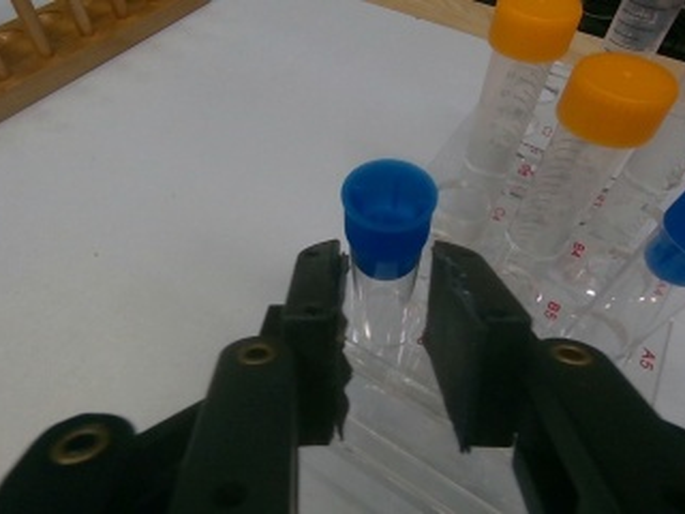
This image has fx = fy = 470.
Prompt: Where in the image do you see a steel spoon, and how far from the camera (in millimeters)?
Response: I'd need a view that shows the steel spoon, and this one doesn't.

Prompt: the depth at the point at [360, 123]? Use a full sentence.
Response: Looking through the camera, the point at [360, 123] is about 277 mm away.

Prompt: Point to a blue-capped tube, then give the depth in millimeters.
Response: [386, 251], 72 mm

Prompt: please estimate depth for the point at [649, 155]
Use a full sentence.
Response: The z-distance from the camera to the point at [649, 155] is 145 mm.

